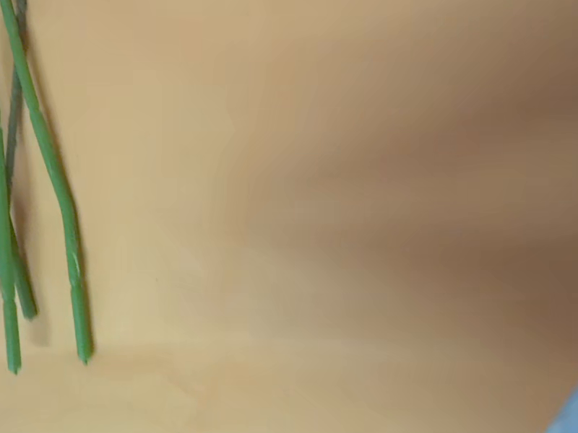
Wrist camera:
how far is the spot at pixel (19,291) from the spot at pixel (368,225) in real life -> 16.3 centimetres.
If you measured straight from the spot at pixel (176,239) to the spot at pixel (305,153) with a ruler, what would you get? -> 5.8 centimetres.
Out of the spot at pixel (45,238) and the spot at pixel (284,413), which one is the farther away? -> The spot at pixel (45,238).
